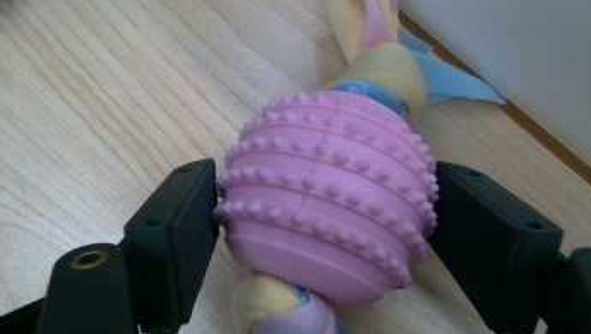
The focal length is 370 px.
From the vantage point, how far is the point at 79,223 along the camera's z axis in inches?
4.97

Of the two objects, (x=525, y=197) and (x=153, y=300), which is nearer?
(x=153, y=300)

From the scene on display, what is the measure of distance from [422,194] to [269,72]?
8.9cm

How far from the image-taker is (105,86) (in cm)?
14.3

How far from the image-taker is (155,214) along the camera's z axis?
71 millimetres

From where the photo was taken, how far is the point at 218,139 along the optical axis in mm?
137

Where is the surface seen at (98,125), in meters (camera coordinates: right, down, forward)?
(-0.073, -0.015, 0.138)

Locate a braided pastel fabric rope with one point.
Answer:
[377,64]

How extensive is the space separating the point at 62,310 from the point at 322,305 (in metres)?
0.044

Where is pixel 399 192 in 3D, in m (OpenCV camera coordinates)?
(0.021, 0.005, 0.073)

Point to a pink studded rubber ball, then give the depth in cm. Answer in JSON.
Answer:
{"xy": [326, 196], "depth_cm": 6.9}

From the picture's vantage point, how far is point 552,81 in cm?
11.5

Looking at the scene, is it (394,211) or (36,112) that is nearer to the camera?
(394,211)

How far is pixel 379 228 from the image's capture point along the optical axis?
71 mm

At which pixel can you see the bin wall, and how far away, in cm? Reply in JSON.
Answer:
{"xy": [549, 53], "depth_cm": 10.9}

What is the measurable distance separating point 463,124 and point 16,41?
17.8 centimetres

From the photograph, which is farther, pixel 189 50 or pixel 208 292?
pixel 189 50

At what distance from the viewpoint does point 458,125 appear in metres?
0.142

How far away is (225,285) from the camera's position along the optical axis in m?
0.121

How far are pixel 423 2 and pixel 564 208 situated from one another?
0.089 meters
